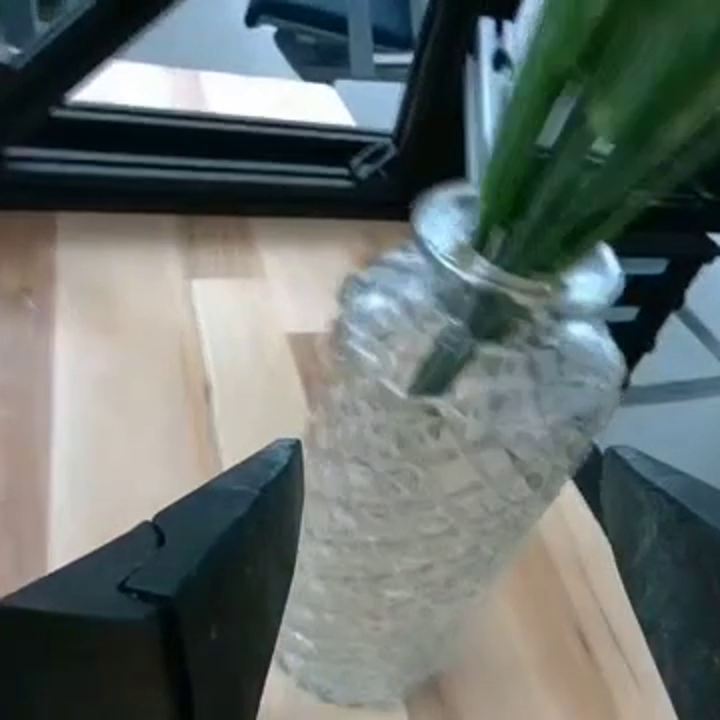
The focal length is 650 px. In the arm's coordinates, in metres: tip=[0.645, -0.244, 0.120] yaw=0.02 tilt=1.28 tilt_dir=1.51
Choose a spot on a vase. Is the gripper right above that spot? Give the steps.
Vase: at (437, 471)
Where the gripper would land: (463, 477)
Gap right in the image ≈ -0.004 m
Gap up in the image ≈ 0.005 m
Image right, in the arm's axes = (cos(yaw), sin(yaw)) = (cos(0.02), sin(0.02)) = (1.000, 0.020)
Image up, in the arm's axes = (-sin(yaw), cos(yaw)) = (-0.020, 1.000)
Move = gap right × image right + gap up × image up = -0.004 × (1.000, 0.020) + 0.005 × (-0.020, 1.000) = (-0.004, 0.005) m
New position = tip + move = (0.645, -0.244) + (-0.004, 0.005) = (0.641, -0.239) m
Length of the move = √((-0.004)² + 0.005²) = 0.006 m
Lined up (within 0.02 m)? 0.006 < 0.02, so yes
